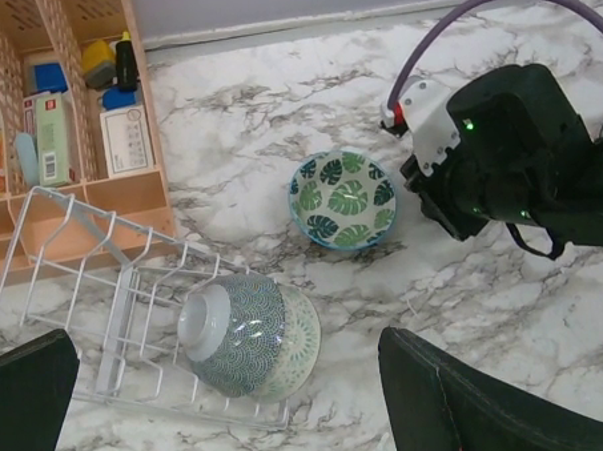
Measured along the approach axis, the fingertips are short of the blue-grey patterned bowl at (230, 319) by 17.1 centimetres.
